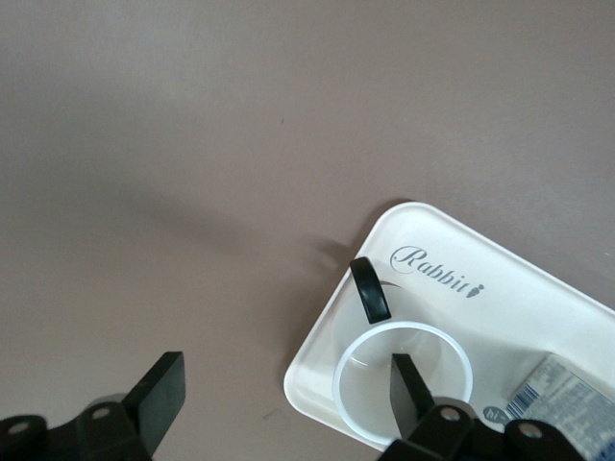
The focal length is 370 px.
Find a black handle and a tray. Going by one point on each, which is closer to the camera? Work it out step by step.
Black handle: at (366, 279), depth: about 25.5 cm
Tray: at (511, 314), depth: about 33.2 cm
Depths: 25.5 < 33.2
Closer: black handle
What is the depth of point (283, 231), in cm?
31.9
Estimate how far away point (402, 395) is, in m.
0.129
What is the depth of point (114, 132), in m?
0.301
